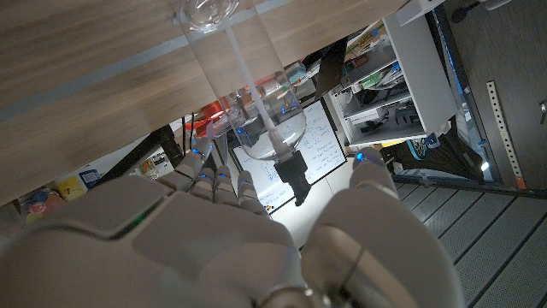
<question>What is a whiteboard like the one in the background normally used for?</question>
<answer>It is used for writing or drawing notes that can be wiped off later.</answer>
<question>Between pixel x=415, y=173 and pixel x=129, y=20, what's closest to the camera?</question>
<answer>Pixel x=129, y=20 is nearer.</answer>
<question>What is the depth value of the point at x=249, y=103 in meters?</question>
<answer>The point at x=249, y=103 sits about 0.17 m away.</answer>
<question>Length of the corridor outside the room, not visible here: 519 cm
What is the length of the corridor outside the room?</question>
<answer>519 cm</answer>
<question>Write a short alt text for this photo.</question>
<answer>A robot hand reaches toward a clear plastic pump bottle beside a wooden surface in a cluttered room.</answer>
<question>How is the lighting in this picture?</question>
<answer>Rather dim and uneven</answer>
